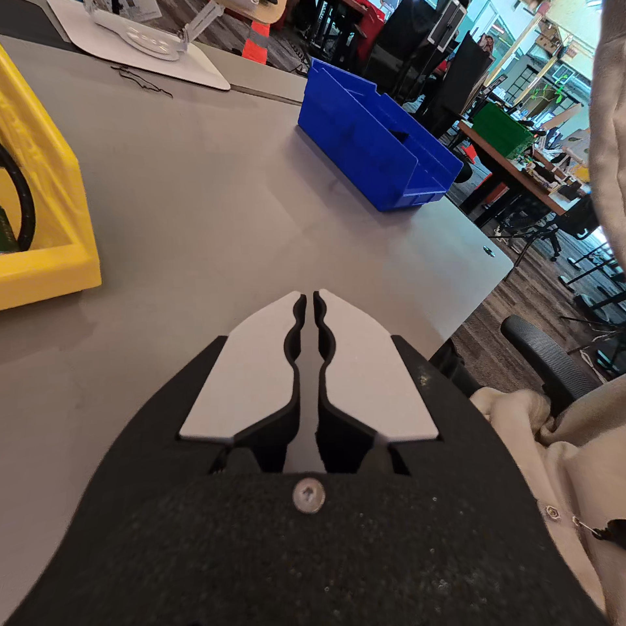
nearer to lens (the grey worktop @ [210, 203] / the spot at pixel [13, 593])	The spot at pixel [13, 593]
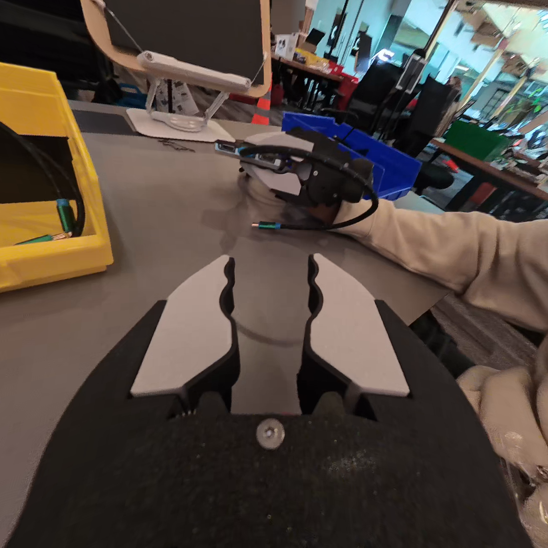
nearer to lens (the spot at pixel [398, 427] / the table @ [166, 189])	The spot at pixel [398, 427]
